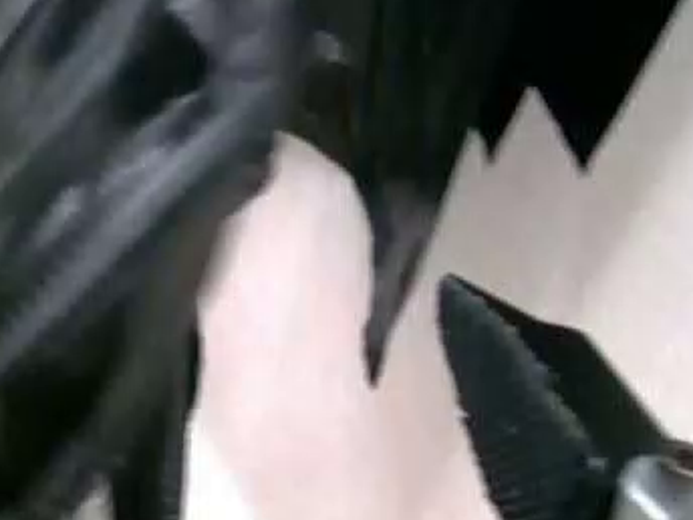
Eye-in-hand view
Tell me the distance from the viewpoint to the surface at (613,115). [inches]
11.4 in
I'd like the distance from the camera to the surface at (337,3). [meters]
0.426 m
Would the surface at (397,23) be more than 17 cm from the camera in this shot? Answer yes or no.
yes
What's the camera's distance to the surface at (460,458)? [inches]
16.7 in
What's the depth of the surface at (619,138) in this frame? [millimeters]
345 mm
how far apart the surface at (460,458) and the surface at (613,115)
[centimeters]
19.7 cm
